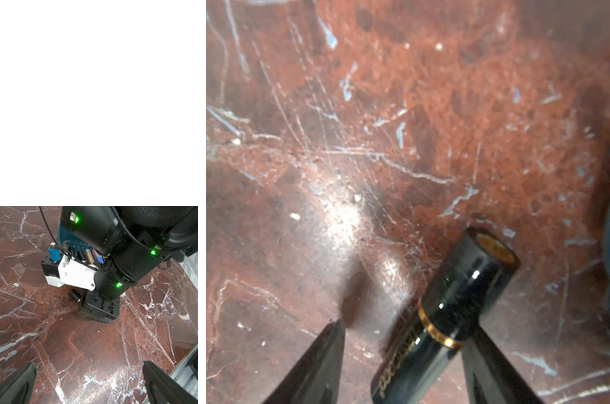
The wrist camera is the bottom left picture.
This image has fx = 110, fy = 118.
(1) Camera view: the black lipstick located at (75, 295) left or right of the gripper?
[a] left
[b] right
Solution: [a]
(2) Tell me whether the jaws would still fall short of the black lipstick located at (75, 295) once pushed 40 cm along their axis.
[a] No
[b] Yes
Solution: [a]
